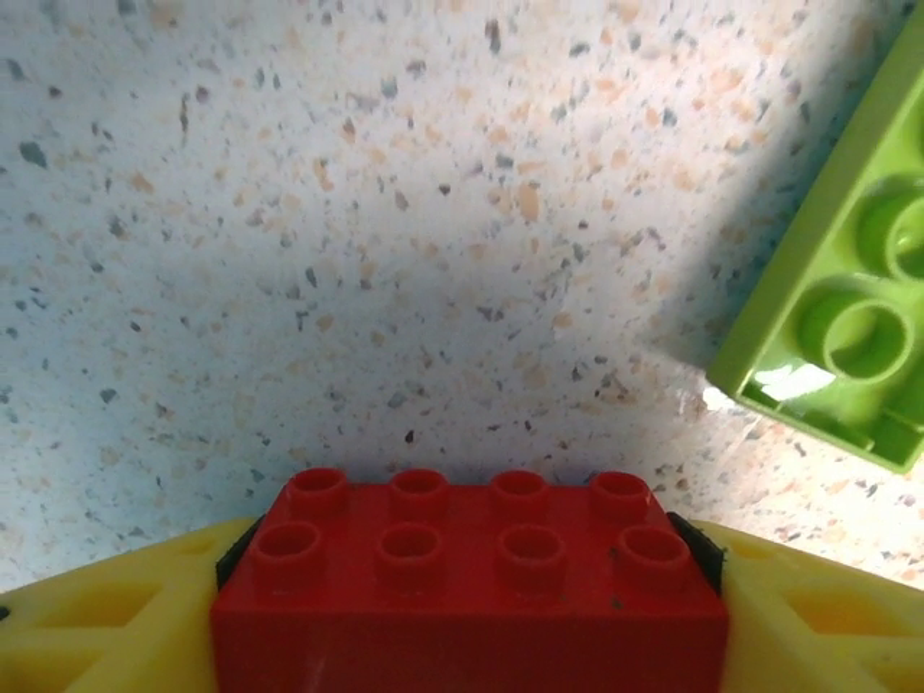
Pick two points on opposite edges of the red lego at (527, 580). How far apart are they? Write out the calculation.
Actual span ≈ 6.4 cm
Endpoints: (228, 580), (705, 580)
Span in the image = 705 - 228 = 477 px
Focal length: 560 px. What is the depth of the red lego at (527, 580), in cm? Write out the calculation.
Depth = focal length * actual span / span in the image = 560 * 6.4 / 477 = 7.5 cm
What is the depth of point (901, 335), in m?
0.082
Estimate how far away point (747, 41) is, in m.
0.082
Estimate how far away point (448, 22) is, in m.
0.082
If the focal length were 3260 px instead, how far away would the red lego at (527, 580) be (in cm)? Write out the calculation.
Depth = focal length * actual span / span in the image = 3260 * 6.4 / 477 = 43.7 cm
